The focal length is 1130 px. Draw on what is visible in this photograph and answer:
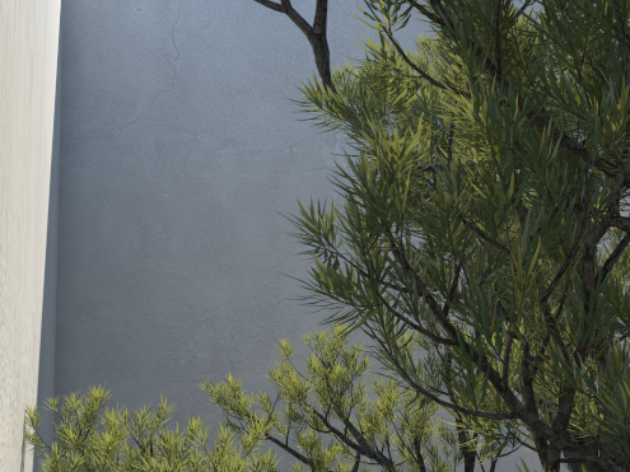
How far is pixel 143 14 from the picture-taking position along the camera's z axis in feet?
14.9

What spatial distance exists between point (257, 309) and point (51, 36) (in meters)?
1.86

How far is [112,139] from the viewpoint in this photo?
4448mm

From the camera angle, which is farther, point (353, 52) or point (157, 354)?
point (353, 52)

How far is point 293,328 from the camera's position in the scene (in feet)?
14.8

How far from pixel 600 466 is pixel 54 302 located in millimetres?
3384

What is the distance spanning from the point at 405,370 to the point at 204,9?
405 cm

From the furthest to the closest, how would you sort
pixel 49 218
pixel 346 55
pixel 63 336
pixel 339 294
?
pixel 346 55
pixel 63 336
pixel 49 218
pixel 339 294

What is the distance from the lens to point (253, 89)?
4.58m

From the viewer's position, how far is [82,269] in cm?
436

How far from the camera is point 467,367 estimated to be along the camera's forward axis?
640mm

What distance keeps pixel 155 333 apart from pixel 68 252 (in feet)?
1.45

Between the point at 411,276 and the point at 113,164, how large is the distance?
389cm

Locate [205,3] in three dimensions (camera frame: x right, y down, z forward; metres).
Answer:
(-0.42, -0.90, 4.59)

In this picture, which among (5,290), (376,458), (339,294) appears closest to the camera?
(339,294)

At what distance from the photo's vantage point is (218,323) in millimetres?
4440

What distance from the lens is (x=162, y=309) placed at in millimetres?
4401

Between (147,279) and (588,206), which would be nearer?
(588,206)

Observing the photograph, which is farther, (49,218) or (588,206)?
(49,218)

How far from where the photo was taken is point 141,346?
4371 millimetres

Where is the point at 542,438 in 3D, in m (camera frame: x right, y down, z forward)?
(0.14, 0.12, 0.68)

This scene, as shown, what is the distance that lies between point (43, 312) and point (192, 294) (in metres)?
1.80

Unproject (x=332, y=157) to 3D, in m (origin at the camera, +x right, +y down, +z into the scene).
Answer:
(0.08, -0.32, 4.62)
